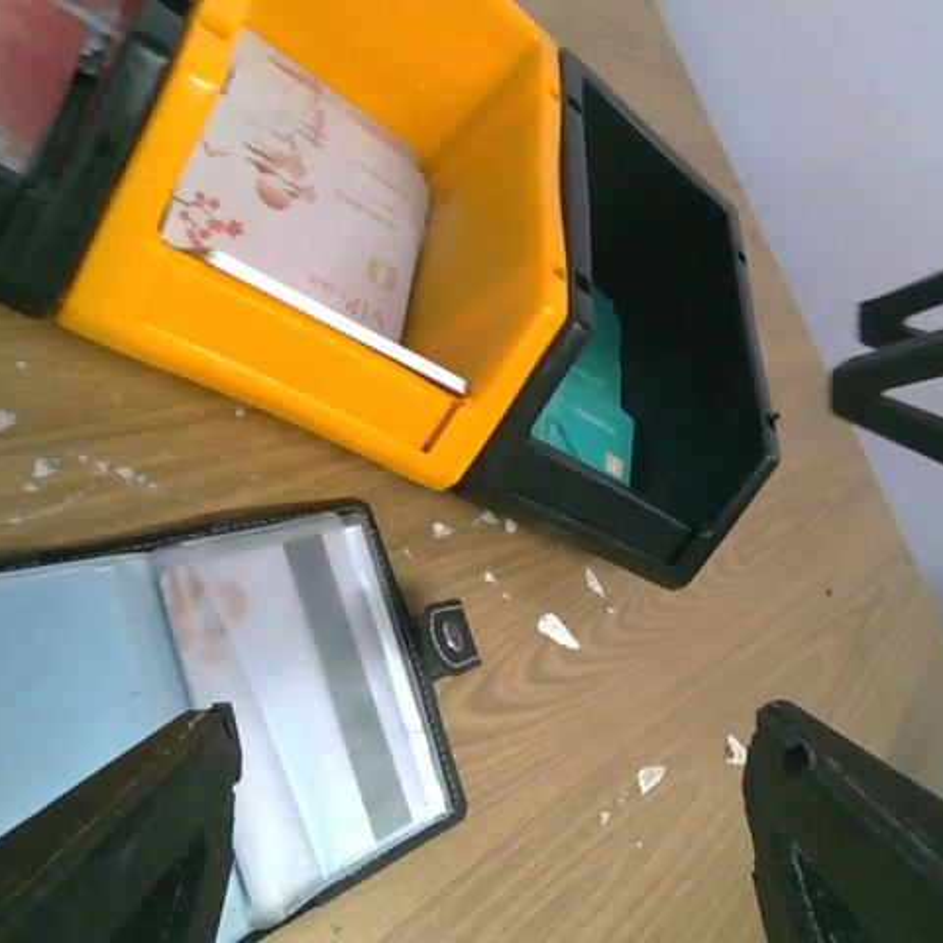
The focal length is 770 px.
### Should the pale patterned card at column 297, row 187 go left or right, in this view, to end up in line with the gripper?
right

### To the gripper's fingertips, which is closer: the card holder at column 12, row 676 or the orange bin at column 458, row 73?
the card holder

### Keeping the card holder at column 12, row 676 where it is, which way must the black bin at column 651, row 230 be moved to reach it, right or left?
left

